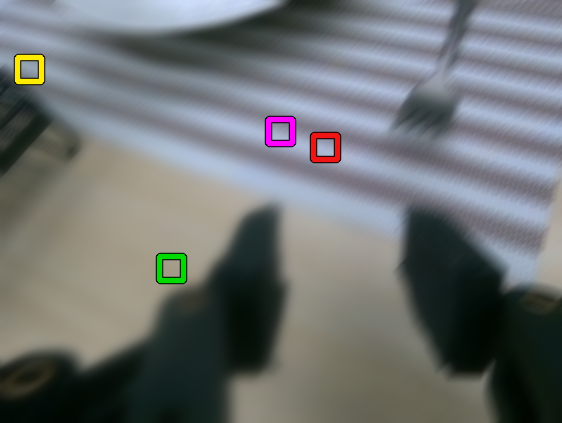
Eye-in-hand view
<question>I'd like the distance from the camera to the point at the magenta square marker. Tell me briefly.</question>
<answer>0.190 m.</answer>
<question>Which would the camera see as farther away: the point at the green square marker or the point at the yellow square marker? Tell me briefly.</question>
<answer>The point at the yellow square marker is further.</answer>
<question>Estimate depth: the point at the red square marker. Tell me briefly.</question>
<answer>Roughly 0.180 m.</answer>
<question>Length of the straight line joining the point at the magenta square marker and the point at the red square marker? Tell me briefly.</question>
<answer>Just about 0.026 m.</answer>
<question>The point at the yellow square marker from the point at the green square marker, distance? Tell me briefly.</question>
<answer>Somewhere around 0.185 m.</answer>
